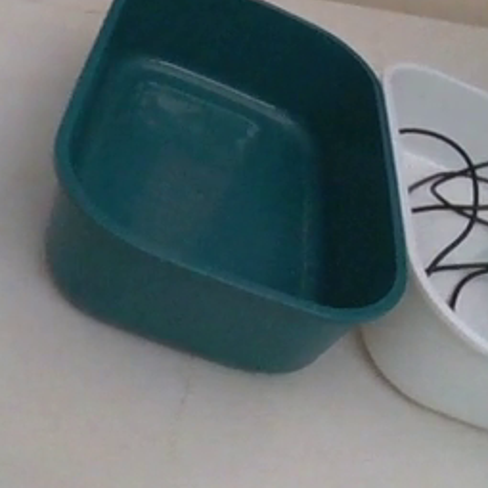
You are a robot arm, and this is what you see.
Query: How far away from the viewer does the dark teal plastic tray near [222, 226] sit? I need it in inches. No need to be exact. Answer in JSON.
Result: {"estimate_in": 16}
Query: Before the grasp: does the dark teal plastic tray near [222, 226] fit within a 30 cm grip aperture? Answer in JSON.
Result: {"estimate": true}
